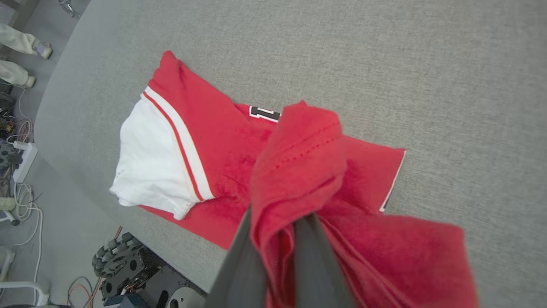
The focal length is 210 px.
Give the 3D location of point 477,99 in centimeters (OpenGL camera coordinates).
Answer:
(15.2, 4.0, -14.8)

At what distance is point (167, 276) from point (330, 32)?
60.9cm

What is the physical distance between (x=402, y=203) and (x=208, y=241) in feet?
0.61

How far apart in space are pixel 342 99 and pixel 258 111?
0.08 m

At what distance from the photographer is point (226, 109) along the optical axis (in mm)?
219

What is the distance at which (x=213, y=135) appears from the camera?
0.702ft

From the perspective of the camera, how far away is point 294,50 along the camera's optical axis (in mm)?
211

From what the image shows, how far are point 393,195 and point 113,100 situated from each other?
1.280 feet

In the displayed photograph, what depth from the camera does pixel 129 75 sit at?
0.31 metres

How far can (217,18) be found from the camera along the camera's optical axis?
10.33 inches

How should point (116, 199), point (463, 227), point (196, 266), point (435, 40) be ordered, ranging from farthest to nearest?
point (116, 199) > point (196, 266) > point (435, 40) > point (463, 227)

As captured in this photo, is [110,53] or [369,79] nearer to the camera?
[369,79]

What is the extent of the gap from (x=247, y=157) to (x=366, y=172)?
104 millimetres

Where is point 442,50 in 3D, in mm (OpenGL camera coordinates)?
(137, 84, -163)

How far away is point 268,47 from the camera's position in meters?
0.22

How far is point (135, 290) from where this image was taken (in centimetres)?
54.0

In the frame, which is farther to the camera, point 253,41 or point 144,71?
point 144,71

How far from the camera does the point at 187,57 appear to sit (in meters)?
0.27

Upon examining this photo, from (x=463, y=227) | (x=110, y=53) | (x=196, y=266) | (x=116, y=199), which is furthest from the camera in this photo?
(x=110, y=53)

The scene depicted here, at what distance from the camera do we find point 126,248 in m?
0.52

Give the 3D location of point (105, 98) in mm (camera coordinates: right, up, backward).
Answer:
(-270, 90, -332)

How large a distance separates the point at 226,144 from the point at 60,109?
1.423 ft

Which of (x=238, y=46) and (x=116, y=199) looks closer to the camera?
(x=238, y=46)
